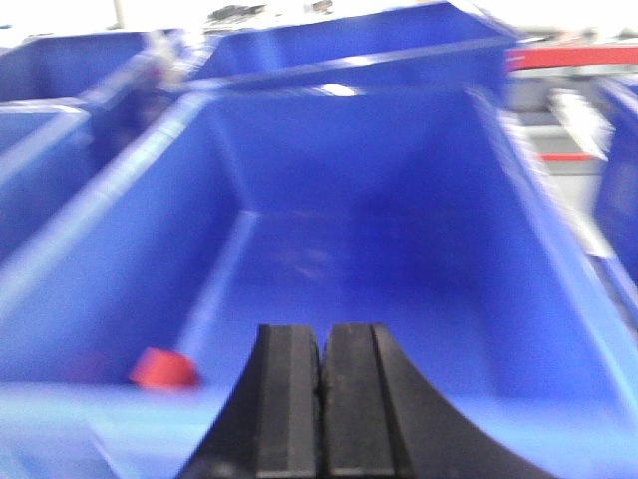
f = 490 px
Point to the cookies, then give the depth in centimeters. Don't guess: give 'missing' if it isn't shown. missing
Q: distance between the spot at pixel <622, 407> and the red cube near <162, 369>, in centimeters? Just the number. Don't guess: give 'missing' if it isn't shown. 33.5
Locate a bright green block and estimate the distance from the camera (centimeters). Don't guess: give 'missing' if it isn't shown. missing
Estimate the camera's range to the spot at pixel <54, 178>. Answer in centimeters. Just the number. 54.1
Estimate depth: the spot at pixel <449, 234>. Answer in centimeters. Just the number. 62.0
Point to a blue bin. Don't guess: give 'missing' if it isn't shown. <399, 200>
